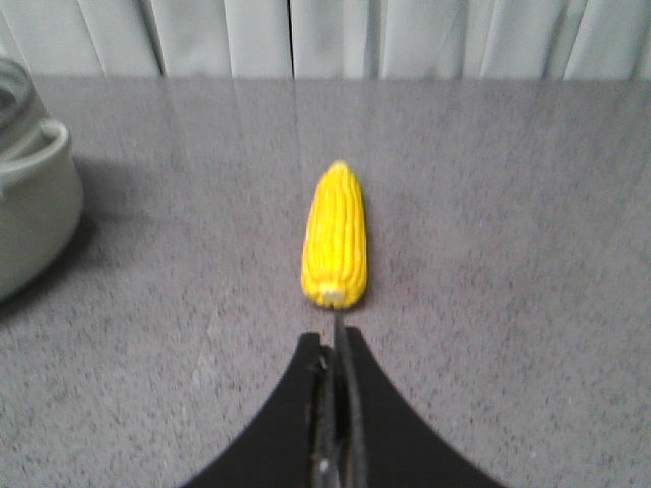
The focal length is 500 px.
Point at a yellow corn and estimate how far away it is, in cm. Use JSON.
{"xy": [333, 277], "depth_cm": 37.0}
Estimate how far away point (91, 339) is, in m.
0.379
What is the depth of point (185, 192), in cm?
52.0
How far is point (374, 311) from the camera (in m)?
0.393
